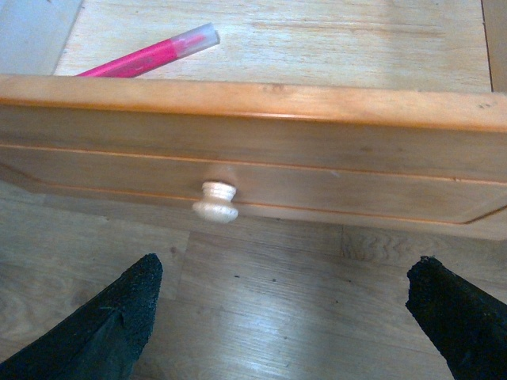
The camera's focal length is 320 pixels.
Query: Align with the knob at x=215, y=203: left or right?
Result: left
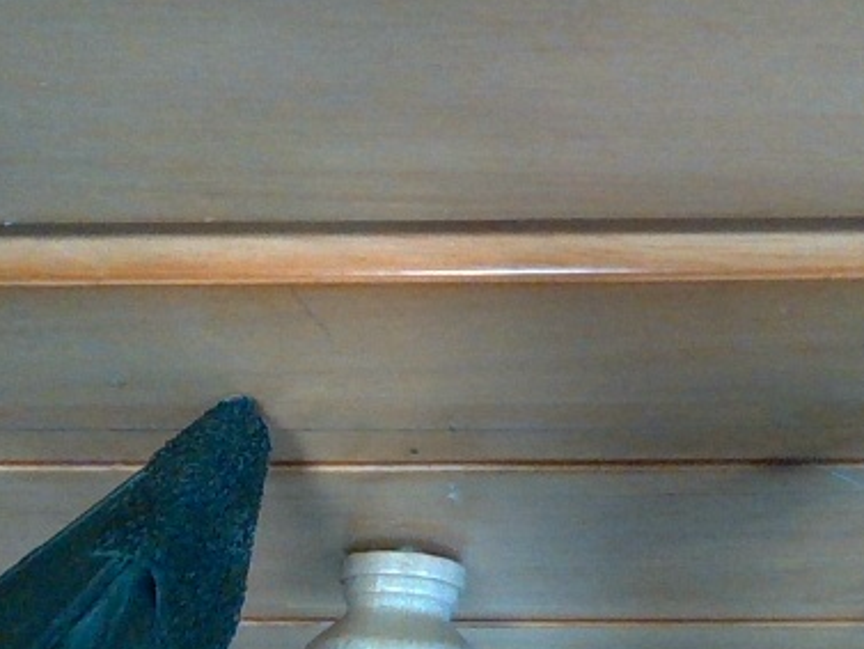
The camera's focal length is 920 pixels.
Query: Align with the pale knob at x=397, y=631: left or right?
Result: left
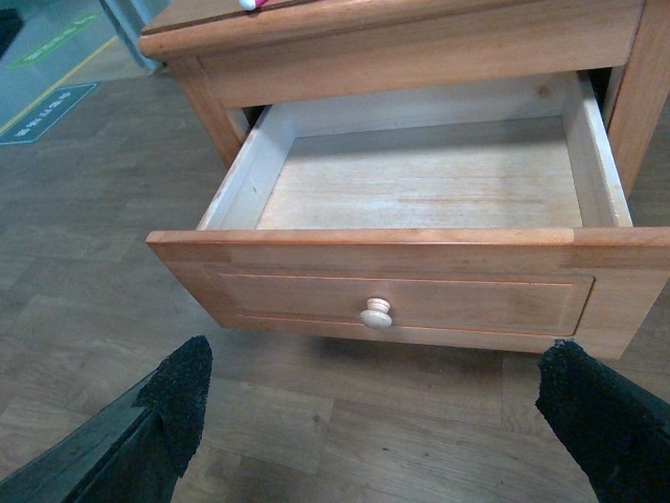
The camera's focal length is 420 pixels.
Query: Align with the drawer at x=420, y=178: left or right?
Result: right
